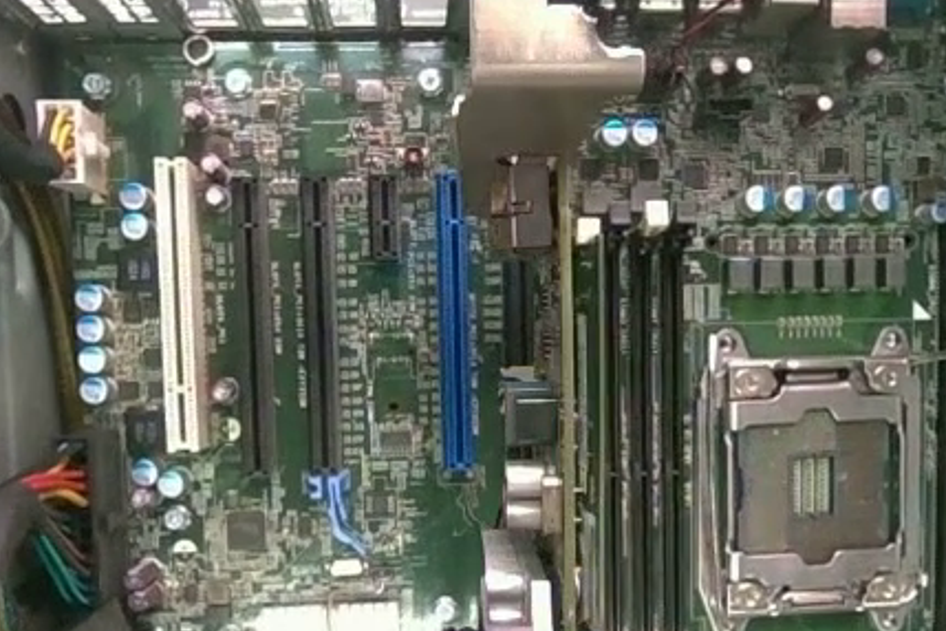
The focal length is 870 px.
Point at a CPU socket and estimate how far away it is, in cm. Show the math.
Pixel: (805, 440)
Edge pixels: (806, 361), (811, 612)
Apparent size = √((811 - 806)² + (612 - 361)²) = 251 px
Actual size ≈ 8.2 cm
Depth = focal length × actual size / apparent size = 870 × 8.2 / 251 = 28.4 cm
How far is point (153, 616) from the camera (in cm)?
27.1
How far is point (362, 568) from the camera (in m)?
0.27
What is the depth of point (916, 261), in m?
0.28
